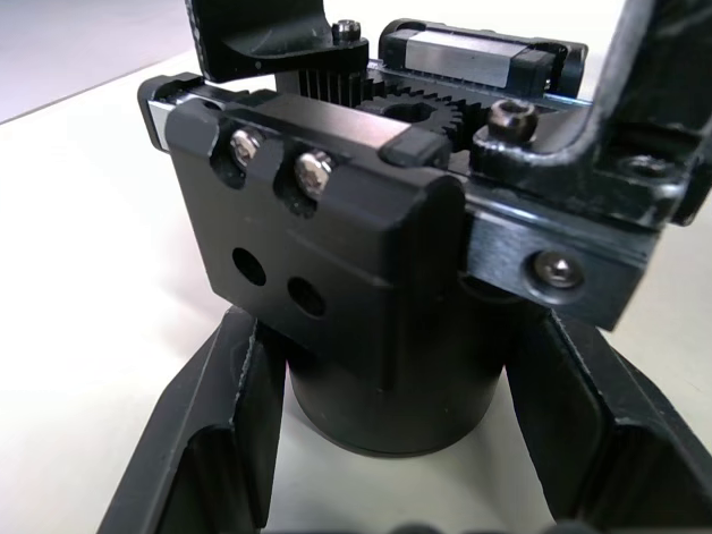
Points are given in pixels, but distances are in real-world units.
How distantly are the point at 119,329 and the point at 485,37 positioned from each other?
106 mm

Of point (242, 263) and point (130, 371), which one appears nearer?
point (242, 263)

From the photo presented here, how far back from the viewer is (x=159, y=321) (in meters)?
0.12

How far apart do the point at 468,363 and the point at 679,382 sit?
0.06 m

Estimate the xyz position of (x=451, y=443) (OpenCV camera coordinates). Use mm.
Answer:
(19, 35, 89)

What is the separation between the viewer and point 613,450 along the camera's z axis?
58 millimetres

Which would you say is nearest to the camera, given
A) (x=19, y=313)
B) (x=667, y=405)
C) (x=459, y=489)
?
(x=667, y=405)

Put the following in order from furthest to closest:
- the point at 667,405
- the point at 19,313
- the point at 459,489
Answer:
the point at 19,313 → the point at 459,489 → the point at 667,405

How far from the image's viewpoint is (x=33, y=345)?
0.11 m

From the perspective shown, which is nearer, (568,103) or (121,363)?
(568,103)

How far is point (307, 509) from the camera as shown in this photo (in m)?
0.08

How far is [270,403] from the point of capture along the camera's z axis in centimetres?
7.2

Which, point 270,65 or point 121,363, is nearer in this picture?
point 270,65

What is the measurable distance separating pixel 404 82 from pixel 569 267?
41mm

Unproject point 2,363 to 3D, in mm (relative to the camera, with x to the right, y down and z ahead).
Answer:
(-85, 23, 107)

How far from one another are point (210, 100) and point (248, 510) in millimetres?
59

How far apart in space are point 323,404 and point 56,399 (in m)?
0.07

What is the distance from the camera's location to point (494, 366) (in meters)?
0.07

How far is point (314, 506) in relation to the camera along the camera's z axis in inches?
3.26

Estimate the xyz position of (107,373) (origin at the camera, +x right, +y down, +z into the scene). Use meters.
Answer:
(-0.058, 0.025, 0.104)

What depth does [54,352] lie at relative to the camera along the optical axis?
10.9cm

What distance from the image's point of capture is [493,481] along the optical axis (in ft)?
0.28

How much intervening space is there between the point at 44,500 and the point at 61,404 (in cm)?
2.1
